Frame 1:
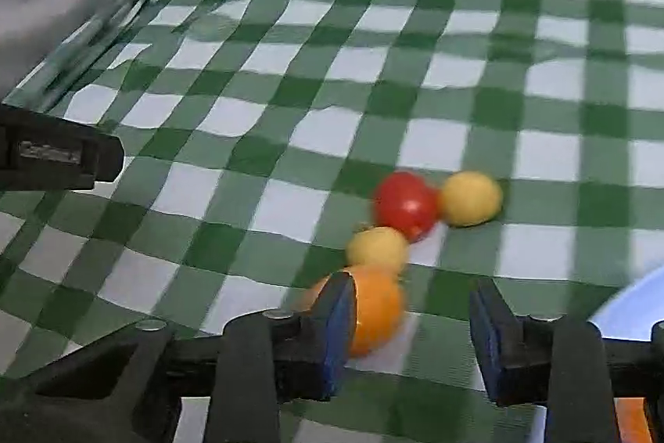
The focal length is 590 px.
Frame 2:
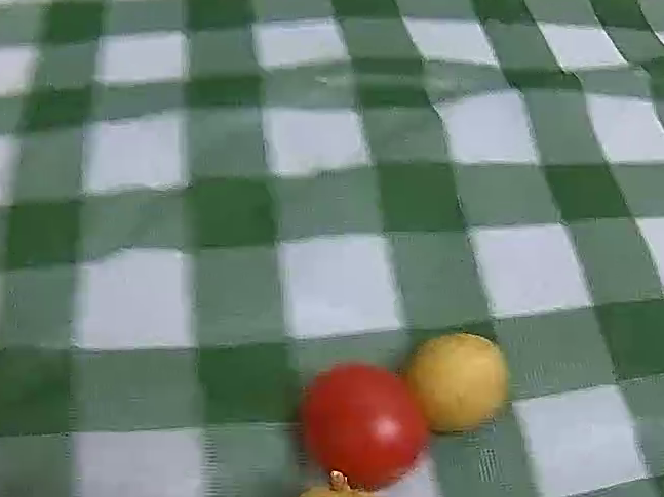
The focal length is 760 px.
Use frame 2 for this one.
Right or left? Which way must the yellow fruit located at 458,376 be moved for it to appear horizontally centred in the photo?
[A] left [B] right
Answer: [A] left
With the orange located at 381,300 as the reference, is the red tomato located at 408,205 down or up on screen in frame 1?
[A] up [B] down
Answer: [A] up
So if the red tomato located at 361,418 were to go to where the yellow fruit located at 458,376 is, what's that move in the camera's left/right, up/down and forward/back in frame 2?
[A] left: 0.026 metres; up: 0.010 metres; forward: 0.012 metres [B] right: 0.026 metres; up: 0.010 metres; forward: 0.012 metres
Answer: [B] right: 0.026 metres; up: 0.010 metres; forward: 0.012 metres
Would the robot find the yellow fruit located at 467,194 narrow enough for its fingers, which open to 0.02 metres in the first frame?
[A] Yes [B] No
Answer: [B] No
